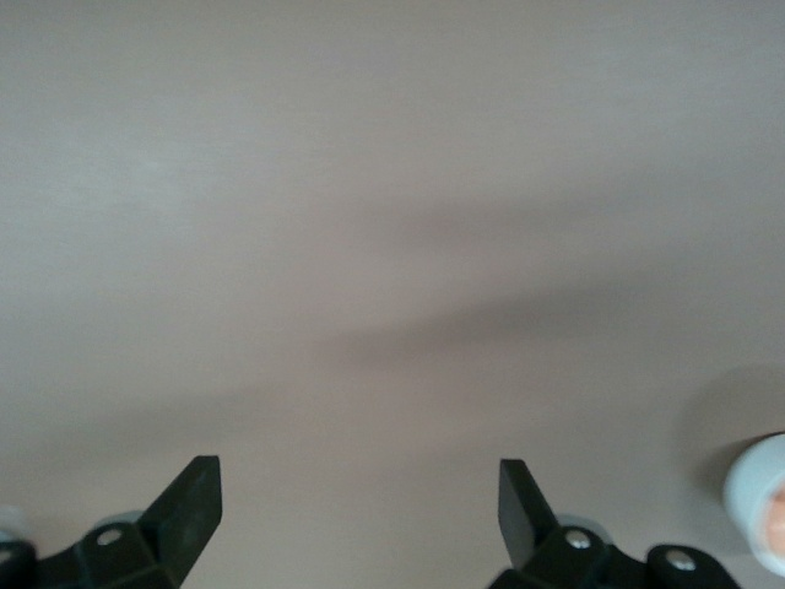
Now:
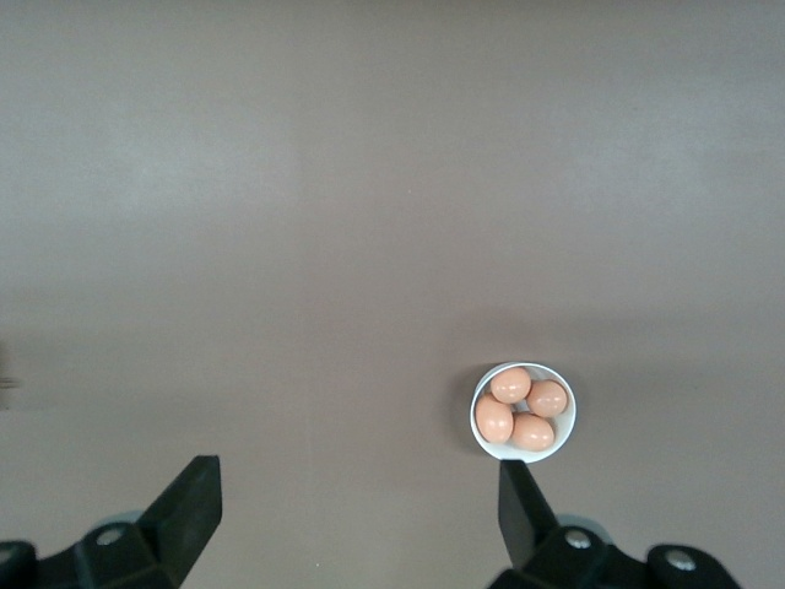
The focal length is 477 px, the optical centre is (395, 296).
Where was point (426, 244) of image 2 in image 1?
[657, 293]
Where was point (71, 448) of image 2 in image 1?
out of view
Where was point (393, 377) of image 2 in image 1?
[617, 477]
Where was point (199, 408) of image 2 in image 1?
[354, 565]
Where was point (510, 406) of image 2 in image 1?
out of view
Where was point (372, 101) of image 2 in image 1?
[567, 90]
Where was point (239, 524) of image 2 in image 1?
out of view
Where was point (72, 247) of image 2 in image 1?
[132, 384]
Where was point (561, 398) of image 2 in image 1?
out of view
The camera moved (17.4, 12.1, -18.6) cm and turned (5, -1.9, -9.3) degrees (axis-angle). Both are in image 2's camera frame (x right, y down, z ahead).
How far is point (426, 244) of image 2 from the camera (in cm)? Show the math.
In image 1: (657, 293)
Lens distortion: small
With the camera's turn undone = (657, 293) rotated by (-5, 1.9, 9.3) degrees = (673, 380)
Parallax in x = 673 - 426 = 247 px
Pixels from centre = 673 - 395 = 278 px
Depth = (focal length · move right - pixels from centre · move ahead) / parallax = (477 · 17.4 - 278 · (-18.6)) / 247 = (8299.8 - (-5170.8)) / 247 = 13470.6 / 247 = 54.5 cm
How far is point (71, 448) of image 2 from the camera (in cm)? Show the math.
In image 1: out of view, so can't triangulate
Depth by eye ≈ 57.6 cm
